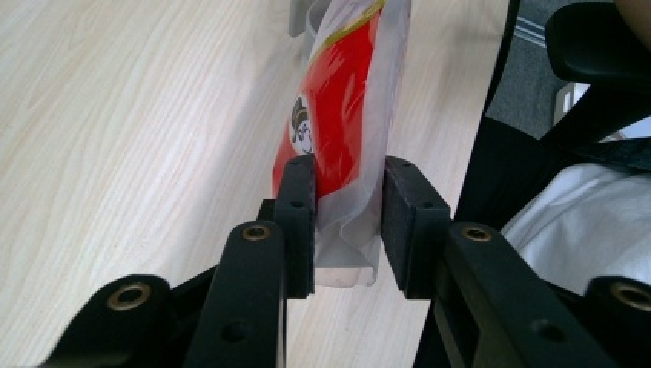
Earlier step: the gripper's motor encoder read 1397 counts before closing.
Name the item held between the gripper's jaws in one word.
packet
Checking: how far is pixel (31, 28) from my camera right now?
34.4 centimetres.
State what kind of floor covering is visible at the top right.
grey carpet
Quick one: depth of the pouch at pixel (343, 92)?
11.8 centimetres.
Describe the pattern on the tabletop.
pale wood grain
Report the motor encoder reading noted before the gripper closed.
1397 counts
